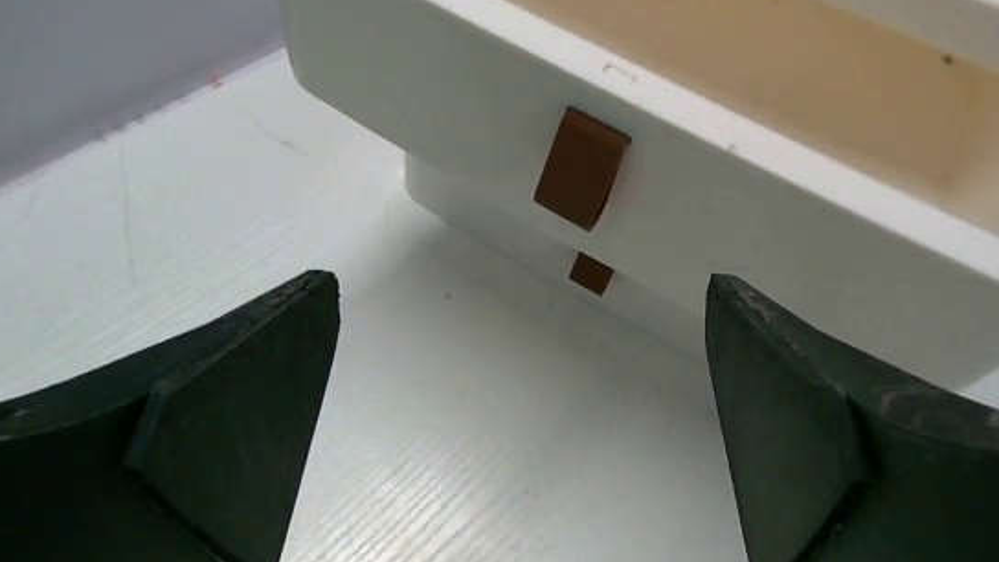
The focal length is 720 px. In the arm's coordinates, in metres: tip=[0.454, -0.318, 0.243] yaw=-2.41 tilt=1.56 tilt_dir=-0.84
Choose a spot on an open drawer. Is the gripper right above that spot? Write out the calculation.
Open drawer: at (430, 109)
Going straight down, the gripper lands at: (462, 552)
Error right in the image ≈ -0.027 m
Error up in the image ≈ 0.093 m
Image right, in the arm's axes = (cos(yaw), sin(yaw)) = (cos(-2.41), sin(-2.41)) = (-0.744, -0.668)
Image up, in the arm's axes = (-sin(yaw), cos(yaw)) = (0.668, -0.744)
Move = error right × image right + error up × image up = -0.027 × (-0.744, -0.668) + 0.093 × (0.668, -0.744) = (0.082, -0.051) m
Goal = tip + move = (0.454, -0.318) + (0.082, -0.051) = (0.536, -0.369) m
Length of the move = √(0.082² + (-0.051)²) = 0.097 m
Lined up (within 0.02 m)? 0.097 ≥ 0.02, so no
